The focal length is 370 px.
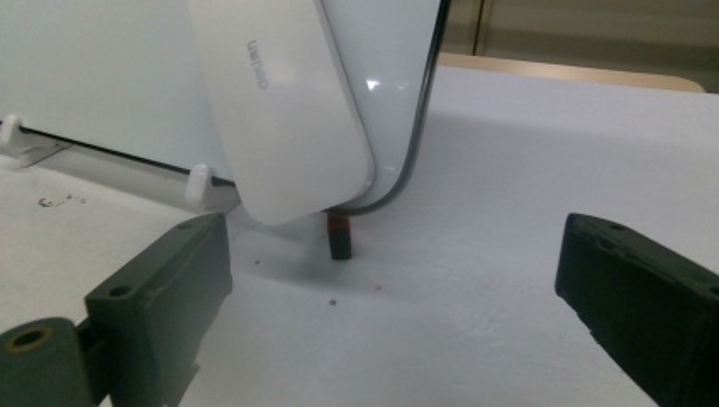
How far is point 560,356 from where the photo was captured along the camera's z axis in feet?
0.484

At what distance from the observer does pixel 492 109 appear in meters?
0.307

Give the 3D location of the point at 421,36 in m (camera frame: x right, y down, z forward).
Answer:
(0.028, -0.074, 0.164)

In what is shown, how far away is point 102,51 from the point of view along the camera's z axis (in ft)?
0.747

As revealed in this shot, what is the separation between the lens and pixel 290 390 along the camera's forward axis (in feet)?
0.461

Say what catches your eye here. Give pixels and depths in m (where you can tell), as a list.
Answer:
- table (473, 280): 0.177 m
- red band (338, 224)
- whiteboard (83, 77): 0.231 m

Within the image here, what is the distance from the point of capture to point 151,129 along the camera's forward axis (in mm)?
213

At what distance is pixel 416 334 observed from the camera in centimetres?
15.7

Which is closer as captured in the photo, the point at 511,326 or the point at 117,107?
the point at 511,326

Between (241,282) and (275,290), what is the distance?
18 millimetres

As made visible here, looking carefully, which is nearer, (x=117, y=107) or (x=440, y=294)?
(x=440, y=294)

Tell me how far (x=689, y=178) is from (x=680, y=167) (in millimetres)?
14

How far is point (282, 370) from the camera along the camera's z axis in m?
0.146

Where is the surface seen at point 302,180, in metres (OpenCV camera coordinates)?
(-0.023, -0.009, 0.155)

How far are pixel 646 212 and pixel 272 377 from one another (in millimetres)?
219

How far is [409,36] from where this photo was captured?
0.539 feet

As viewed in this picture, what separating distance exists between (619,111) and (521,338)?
0.795ft

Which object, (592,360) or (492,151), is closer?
(592,360)
